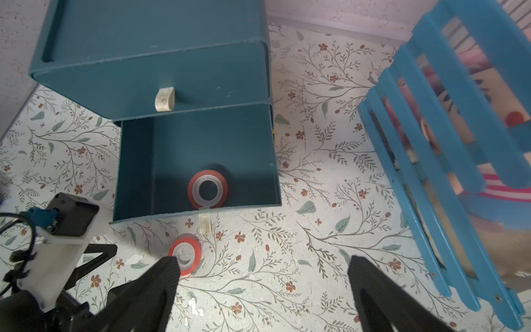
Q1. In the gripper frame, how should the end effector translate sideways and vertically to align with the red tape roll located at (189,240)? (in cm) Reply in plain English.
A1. To line the gripper up with the red tape roll located at (189,240) in its own frame, it should move 13.0 cm left and 16.6 cm down.

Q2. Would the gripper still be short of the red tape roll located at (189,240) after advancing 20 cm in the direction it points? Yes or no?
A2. No

